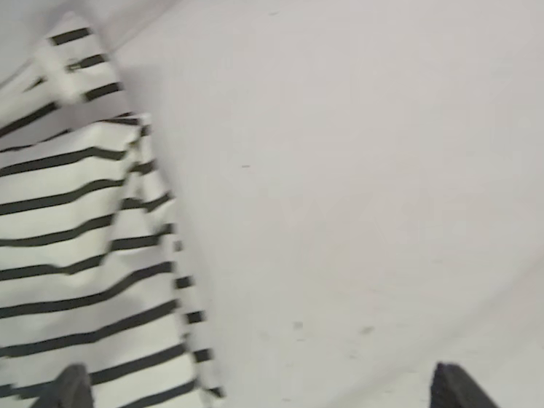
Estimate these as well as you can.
Q: What's the distance from my viewpoint to the point at (29, 318) (cm)?
A: About 25.3 cm
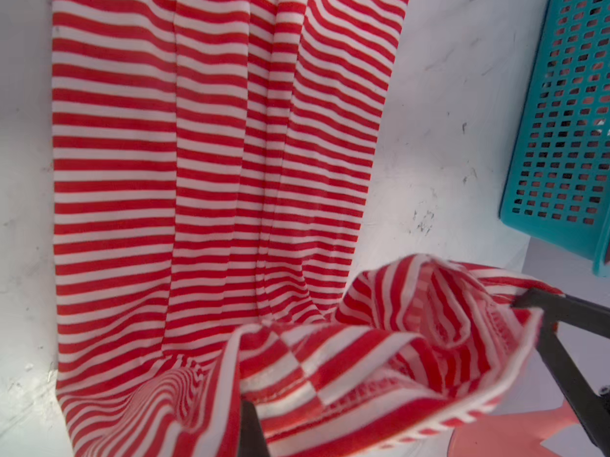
Q: What's the distance from my viewpoint to the point at (597, 309) (cm)?
A: About 18.7 cm
